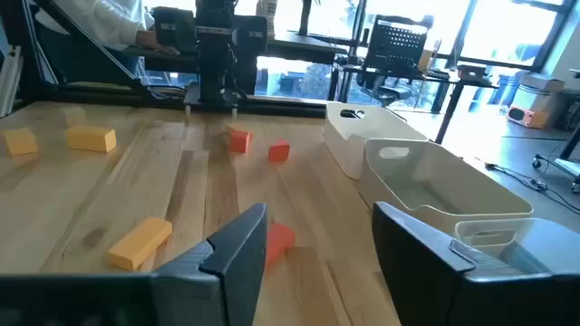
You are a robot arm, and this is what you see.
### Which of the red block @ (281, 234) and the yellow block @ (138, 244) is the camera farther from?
red block

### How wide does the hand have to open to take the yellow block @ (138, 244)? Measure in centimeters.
3.2

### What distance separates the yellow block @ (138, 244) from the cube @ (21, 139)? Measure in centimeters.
29.9

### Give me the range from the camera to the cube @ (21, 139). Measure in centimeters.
42.1

